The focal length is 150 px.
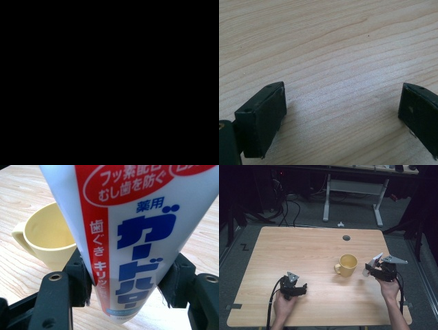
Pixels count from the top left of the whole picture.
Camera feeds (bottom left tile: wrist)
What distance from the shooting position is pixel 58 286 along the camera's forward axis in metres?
0.064

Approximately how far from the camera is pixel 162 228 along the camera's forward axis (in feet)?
0.167

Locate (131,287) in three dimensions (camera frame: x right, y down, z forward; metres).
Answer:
(0.012, 0.022, 0.080)

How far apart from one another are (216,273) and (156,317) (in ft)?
0.377

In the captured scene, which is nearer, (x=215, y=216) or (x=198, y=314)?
(x=198, y=314)

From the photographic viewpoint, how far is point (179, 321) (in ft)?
0.600

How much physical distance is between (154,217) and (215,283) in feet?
0.145

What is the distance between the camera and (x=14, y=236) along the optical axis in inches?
7.11

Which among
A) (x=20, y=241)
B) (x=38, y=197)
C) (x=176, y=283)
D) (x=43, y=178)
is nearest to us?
(x=176, y=283)

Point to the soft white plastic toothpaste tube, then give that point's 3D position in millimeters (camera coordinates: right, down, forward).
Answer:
(138, 234), at (10, -5, 52)

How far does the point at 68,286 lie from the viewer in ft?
0.212

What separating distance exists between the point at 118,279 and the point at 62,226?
170 millimetres

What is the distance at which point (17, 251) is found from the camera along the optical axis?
28.4 centimetres

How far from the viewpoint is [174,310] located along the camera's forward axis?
19.1 cm

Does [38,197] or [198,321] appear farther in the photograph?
[38,197]

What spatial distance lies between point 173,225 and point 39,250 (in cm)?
13.4

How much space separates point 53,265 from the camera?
168 millimetres

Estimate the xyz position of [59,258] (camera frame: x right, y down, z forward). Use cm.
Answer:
(-5.0, 1.1, 15.1)
